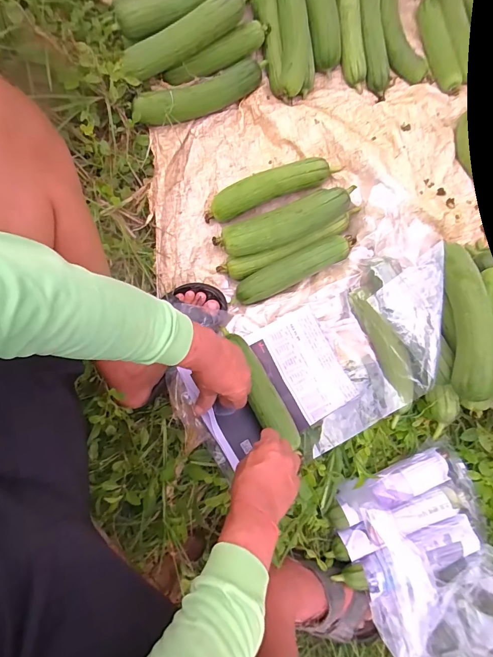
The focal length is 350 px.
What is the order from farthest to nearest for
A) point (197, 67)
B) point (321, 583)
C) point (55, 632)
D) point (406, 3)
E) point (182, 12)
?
point (406, 3), point (197, 67), point (182, 12), point (321, 583), point (55, 632)

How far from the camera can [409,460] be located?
62.1cm

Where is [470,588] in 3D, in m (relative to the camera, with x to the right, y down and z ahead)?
(0.347, 0.405, 0.560)

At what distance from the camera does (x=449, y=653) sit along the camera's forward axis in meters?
0.51

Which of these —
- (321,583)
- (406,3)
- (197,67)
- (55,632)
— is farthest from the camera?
(406,3)

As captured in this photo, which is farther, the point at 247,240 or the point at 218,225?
the point at 218,225

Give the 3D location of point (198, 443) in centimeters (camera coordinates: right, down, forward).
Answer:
(-8.1, 19.4, 58.6)

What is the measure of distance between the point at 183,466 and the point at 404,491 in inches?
14.52

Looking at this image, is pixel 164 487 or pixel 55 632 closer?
pixel 55 632

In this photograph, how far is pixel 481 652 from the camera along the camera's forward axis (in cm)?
51.9

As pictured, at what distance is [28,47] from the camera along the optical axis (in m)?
0.53

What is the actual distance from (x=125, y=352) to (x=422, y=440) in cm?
55.6

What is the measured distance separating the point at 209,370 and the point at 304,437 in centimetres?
23.8

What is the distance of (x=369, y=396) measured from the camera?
61.4cm

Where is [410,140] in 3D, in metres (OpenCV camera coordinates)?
(0.318, -0.365, 0.698)

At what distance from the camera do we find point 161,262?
0.68 meters

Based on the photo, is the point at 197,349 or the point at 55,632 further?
the point at 197,349

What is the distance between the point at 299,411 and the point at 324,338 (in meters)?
0.14

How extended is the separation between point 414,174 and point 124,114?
56.9 cm

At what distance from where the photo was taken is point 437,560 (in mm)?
566

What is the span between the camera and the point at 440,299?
1.866 feet

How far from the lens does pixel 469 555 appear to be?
58.6 cm

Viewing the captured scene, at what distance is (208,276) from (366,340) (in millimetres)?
318
